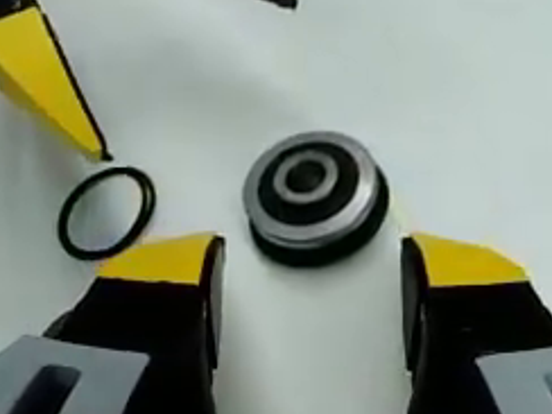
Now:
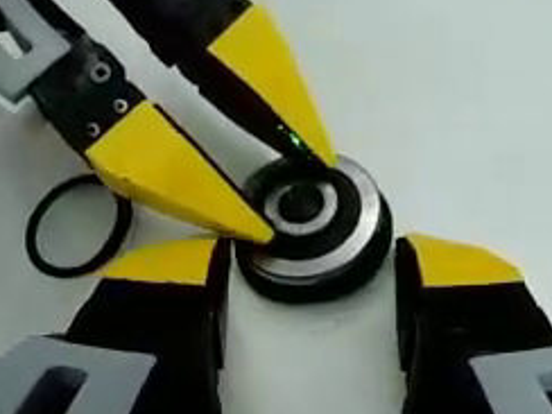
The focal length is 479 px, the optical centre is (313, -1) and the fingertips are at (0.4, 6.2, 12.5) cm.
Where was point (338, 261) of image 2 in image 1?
[339, 224]
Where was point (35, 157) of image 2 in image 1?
[65, 149]
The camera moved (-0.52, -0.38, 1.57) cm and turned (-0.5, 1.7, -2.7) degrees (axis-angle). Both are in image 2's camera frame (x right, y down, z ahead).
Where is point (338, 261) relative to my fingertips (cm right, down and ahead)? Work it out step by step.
In image 1: (339, 224)
Lens distortion: too large to triangulate
Estimated depth ≈ 10.4 cm
Right of the camera ≈ 0.6 cm
Down from the camera ≈ 6.4 cm
From the fingertips = (right, down, depth) - fingertips = (0.6, 6.4, 10.4) - (0.4, 6.2, 12.5) = (0.2, 0.2, -2.1) cm
Between the fingers? yes
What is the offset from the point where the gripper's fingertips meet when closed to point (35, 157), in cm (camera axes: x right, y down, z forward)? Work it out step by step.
In image 1: (65, 149)
Lens distortion: too large to triangulate
Estimated depth ≈ 17.2 cm
Right of the camera ≈ -11.9 cm
Down from the camera ≈ 6.7 cm
From the fingertips = (right, down, depth) - fingertips = (-11.9, 6.7, 17.2) - (0.4, 6.2, 12.5) = (-12.3, 0.5, 4.7) cm
Between the fingers? no
